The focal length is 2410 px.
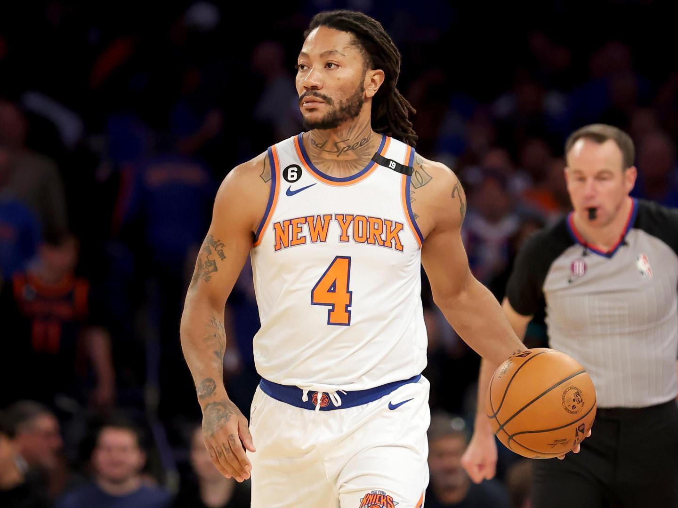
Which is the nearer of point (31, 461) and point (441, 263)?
point (441, 263)

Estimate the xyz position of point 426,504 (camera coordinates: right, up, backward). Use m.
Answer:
(0.57, -1.64, -15.70)

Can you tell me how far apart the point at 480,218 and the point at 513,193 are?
112cm

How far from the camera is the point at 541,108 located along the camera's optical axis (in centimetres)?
2450

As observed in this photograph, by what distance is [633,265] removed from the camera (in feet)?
36.7

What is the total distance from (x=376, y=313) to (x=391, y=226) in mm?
328

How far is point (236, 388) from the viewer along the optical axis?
18.5m

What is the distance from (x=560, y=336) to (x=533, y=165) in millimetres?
11548

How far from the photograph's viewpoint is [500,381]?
9402 millimetres

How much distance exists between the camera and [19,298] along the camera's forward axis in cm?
1834

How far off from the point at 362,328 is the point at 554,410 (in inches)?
38.1

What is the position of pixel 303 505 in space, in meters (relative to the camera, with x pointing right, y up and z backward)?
(-0.13, -0.90, -8.62)

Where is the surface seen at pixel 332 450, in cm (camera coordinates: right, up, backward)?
(-2, -69, -851)

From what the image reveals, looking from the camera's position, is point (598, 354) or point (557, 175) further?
point (557, 175)

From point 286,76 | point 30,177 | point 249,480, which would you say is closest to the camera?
point 249,480

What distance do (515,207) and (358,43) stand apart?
12.6m

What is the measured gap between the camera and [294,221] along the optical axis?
8.66 m

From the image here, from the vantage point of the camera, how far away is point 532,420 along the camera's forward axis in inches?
363

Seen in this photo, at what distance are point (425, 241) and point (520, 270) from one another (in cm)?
238

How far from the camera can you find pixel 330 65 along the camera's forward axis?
886 centimetres

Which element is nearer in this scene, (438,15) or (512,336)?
(512,336)

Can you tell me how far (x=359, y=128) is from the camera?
910cm

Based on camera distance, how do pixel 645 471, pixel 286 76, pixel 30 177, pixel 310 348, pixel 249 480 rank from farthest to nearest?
1. pixel 286 76
2. pixel 30 177
3. pixel 249 480
4. pixel 645 471
5. pixel 310 348
